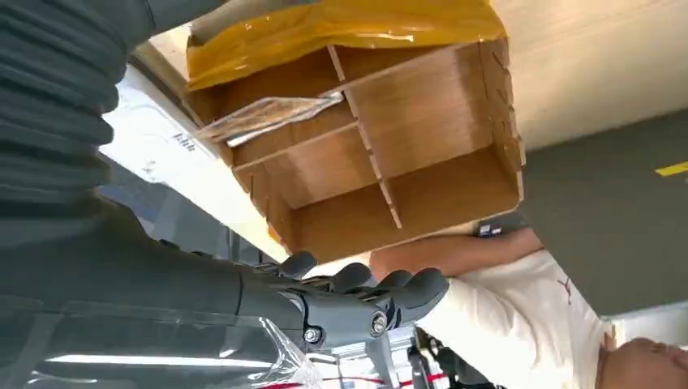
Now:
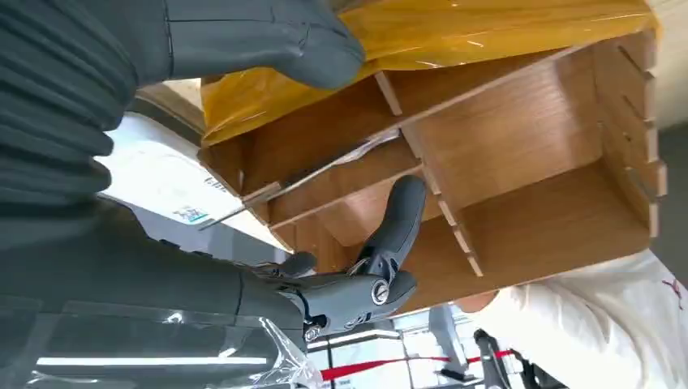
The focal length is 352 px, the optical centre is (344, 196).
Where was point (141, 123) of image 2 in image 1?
[129, 72]
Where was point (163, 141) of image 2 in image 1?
[145, 91]
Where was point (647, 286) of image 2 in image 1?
[546, 284]
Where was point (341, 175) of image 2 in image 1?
[295, 128]
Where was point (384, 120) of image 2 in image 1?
[331, 83]
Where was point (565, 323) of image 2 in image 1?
[478, 310]
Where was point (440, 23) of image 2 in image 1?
[375, 16]
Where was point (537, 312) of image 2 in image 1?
[456, 301]
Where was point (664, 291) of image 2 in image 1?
[558, 288]
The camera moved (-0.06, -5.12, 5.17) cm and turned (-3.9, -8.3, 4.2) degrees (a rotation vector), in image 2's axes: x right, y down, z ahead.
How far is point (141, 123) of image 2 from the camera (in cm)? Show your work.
In image 1: (129, 72)
Lens distortion: small
Without the rotation = (129, 72) rotated by (3.9, 8.3, -4.2) degrees = (181, 69)
Shift in y = 69 - 123 = -54 px
Pixels from centre = 69 - 196 = -127 px
Depth = (focal length * move down - pixels from centre * move ahead) / shift = (352 * (-5.12) - (-127) * 5.17) / (-54) = (-1802.24 - (-656.59)) / (-54) = -1145.65 / (-54) = 21.2 cm
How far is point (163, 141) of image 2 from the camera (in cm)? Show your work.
In image 1: (145, 91)
Lens distortion: small
Without the rotation = (145, 91) rotated by (3.9, 8.3, -4.2) degrees = (197, 85)
Shift in y = 85 - 141 = -56 px
Pixels from centre = 85 - 196 = -111 px
Depth = (focal length * move down - pixels from centre * move ahead) / shift = (352 * (-5.12) - (-111) * 5.17) / (-56) = (-1802.24 - (-573.87)) / (-56) = -1228.37 / (-56) = 21.9 cm
